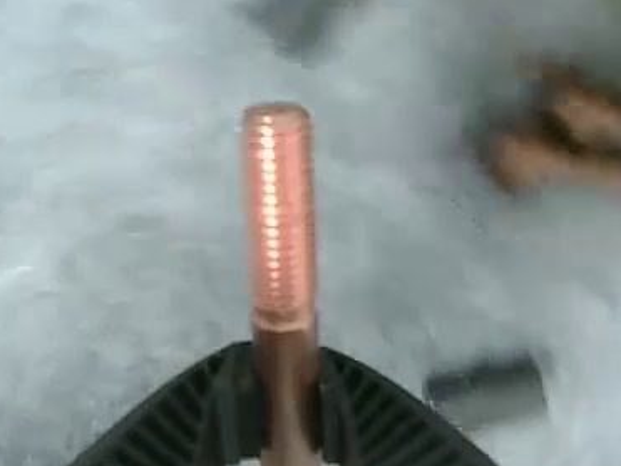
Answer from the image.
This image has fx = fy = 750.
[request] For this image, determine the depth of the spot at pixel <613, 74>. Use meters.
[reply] Maybe 0.207 meters.
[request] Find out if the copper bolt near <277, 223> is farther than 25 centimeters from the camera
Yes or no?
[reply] No
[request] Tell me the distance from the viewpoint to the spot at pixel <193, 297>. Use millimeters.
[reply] About 217 millimeters.
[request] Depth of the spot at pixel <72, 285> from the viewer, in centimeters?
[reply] The camera is 21.3 centimeters from the spot at pixel <72, 285>.
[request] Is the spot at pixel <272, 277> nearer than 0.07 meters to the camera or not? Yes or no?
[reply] No
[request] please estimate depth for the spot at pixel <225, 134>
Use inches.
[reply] 8.0 inches or so.
